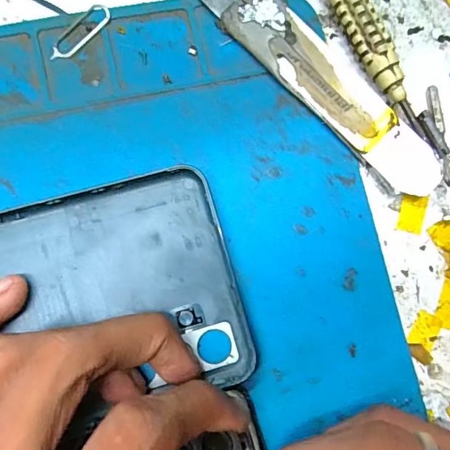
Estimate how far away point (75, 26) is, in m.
0.15
